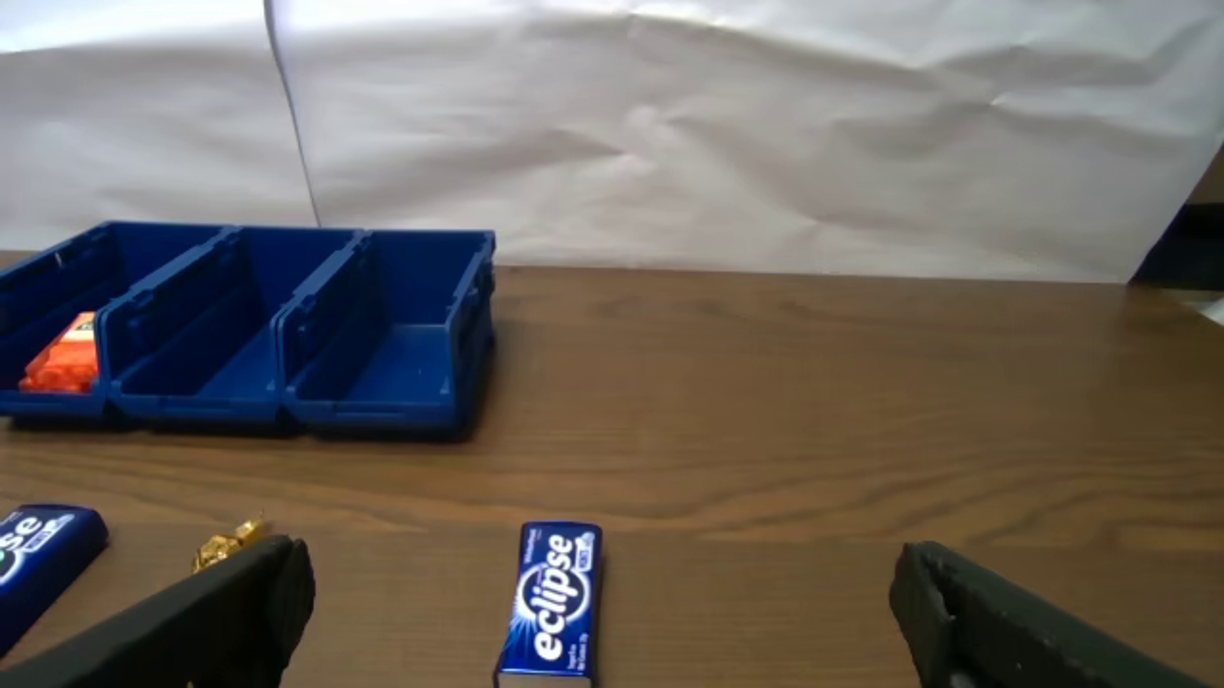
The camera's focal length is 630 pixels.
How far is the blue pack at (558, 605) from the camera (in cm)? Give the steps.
True span: about 3.3 cm
Edge pixels: (514, 603), (596, 608)
Apparent span = sqrt((596 - 514)^2 + (608 - 603)^2) = 82 px
Depth = focal length * true span / apparent span = 630 * 3.3 / 82 = 25.4 cm
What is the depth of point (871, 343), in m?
0.51
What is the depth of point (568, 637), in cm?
24.1
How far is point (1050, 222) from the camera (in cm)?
58.5
